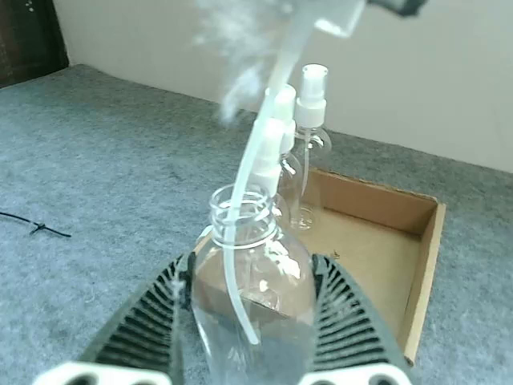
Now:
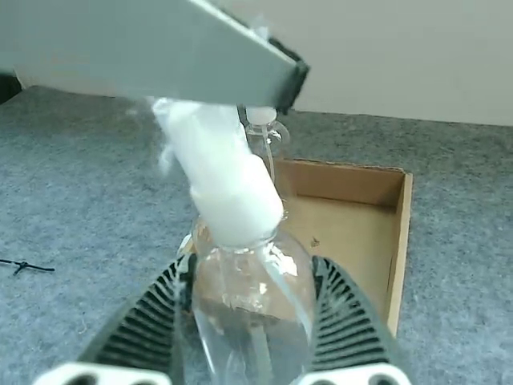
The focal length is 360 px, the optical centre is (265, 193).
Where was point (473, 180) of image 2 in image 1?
[502, 225]
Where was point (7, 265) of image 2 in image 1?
[25, 224]
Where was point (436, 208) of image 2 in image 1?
[462, 245]
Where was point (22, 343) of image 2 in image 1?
[26, 302]
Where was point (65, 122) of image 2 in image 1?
[103, 102]
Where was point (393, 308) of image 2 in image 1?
[415, 328]
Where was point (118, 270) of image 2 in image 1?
[133, 248]
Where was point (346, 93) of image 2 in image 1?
[383, 120]
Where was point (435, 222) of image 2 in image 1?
[460, 257]
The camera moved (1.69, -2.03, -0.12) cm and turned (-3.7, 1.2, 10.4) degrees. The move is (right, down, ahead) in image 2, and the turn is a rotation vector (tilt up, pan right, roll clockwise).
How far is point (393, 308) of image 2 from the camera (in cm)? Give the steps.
Match in image 1: (415, 328)
Lens distortion: small
Corrected for the turn = (415, 328) rotated by (3.7, -1.2, -10.4) degrees = (423, 274)
Shift in y = 274 - 308 = -34 px
Pixels from centre = 274 - 193 = 81 px
Depth = (focal length * move down - pixels from centre * move ahead) / shift = (360 * (-2.03) - 81 * (-0.12)) / (-34) = (-730.8 - (-9.72)) / (-34) = -721.08 / (-34) = 21.2 cm
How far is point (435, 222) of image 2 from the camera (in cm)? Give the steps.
Match in image 1: (460, 257)
Lens distortion: small
Corrected for the turn = (460, 257) rotated by (3.7, -1.2, -10.4) degrees = (455, 198)
Shift in y = 198 - 222 = -24 px
Pixels from centre = 198 - 193 = 5 px
Depth = (focal length * move down - pixels from centre * move ahead) / shift = (360 * (-2.03) - 5 * (-0.12)) / (-24) = (-730.8 - (-0.6)) / (-24) = -730.2 / (-24) = 30.4 cm
